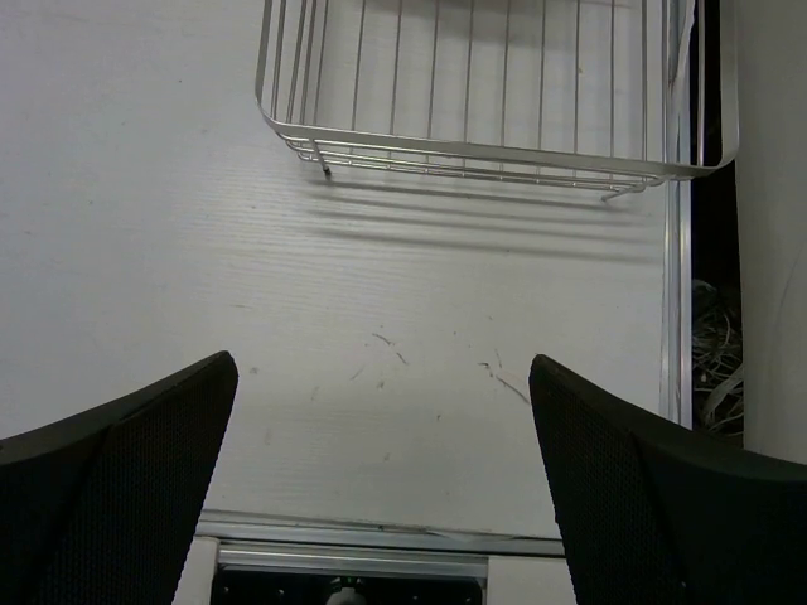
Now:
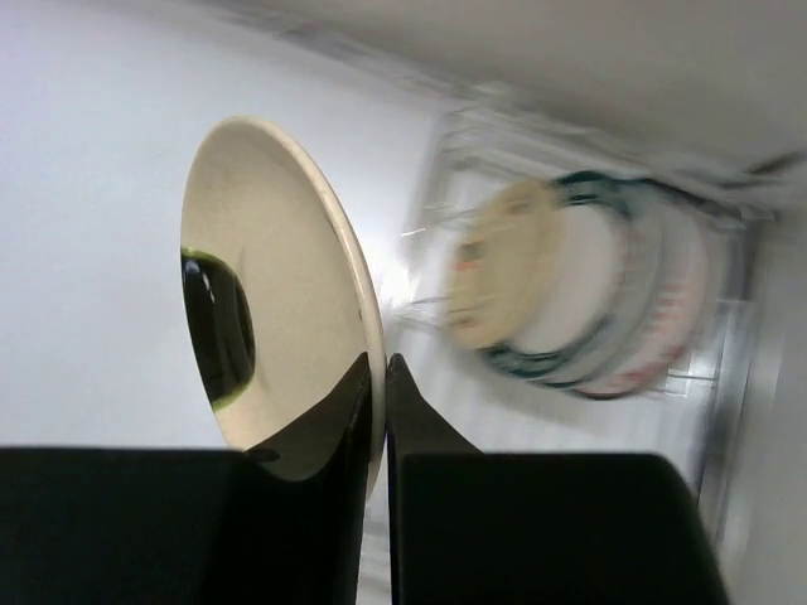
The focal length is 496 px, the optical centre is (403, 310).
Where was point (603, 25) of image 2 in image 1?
out of view
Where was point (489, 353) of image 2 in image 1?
out of view
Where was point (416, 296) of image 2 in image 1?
out of view
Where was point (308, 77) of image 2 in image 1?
out of view
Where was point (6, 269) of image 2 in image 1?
out of view
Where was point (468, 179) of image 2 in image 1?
out of view
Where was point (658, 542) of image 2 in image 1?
on the gripper
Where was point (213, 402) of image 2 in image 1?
out of view
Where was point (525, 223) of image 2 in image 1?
out of view
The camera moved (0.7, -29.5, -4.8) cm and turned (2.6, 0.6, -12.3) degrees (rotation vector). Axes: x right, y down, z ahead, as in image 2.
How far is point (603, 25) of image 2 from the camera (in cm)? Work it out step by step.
In image 1: out of view, so can't triangulate
Depth by eye ≈ 40.9 cm
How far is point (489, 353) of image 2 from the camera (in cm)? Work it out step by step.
In image 1: out of view, so can't triangulate
Depth by eye ≈ 42.4 cm
